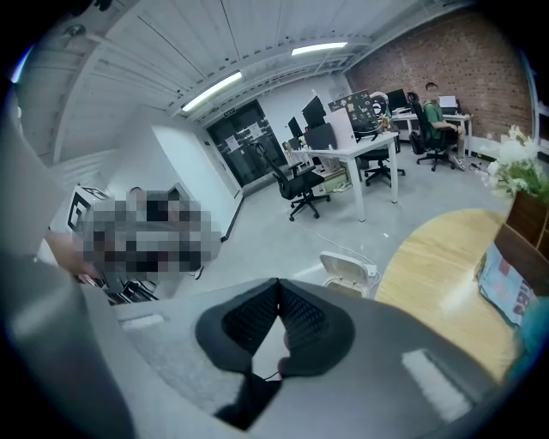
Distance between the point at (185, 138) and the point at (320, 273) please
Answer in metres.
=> 3.37 m
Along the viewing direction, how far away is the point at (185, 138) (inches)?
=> 86 in
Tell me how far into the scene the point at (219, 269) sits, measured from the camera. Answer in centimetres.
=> 167 cm
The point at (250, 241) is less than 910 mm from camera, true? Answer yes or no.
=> no
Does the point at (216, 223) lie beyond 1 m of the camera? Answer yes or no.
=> yes
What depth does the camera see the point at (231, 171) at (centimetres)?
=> 412 cm
